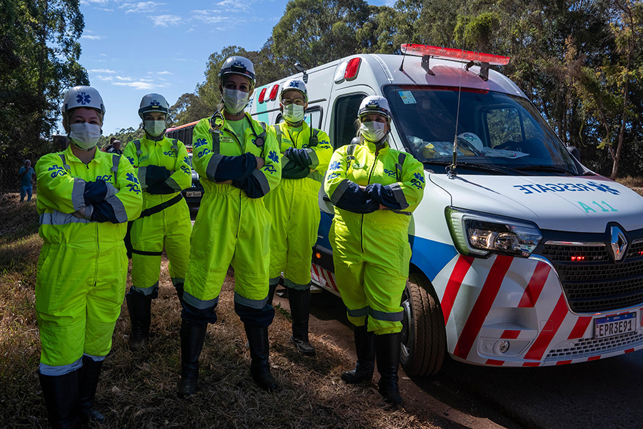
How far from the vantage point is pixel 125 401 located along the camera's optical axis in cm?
293

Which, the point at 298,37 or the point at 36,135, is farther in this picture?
the point at 298,37

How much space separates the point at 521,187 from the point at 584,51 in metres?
25.4

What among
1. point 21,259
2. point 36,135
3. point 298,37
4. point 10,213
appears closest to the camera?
point 21,259

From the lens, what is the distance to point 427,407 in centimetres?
337

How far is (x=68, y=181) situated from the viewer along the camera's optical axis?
256 cm

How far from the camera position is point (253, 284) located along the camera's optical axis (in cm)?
318

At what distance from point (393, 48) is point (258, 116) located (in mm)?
31399

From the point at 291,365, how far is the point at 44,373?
1.73 meters

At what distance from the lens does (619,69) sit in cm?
2102

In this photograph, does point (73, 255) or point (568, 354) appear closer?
point (73, 255)

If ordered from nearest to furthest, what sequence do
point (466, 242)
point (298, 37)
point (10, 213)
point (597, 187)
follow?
point (466, 242), point (597, 187), point (10, 213), point (298, 37)

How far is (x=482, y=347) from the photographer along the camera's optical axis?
3162mm

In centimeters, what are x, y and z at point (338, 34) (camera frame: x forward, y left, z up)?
(4216, -151, 1618)

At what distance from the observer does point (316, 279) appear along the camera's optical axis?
507 cm

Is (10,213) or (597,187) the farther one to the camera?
(10,213)

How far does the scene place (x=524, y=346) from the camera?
314 cm

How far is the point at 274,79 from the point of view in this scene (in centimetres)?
4678

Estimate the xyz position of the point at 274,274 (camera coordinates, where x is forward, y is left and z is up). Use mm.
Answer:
(3926, 392, -500)

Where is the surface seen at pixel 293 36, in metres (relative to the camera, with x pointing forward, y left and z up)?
(43.84, 2.58, 16.70)

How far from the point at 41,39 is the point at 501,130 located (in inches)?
1177

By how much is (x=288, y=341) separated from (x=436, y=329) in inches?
55.1

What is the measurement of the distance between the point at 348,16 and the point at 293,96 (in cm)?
4264
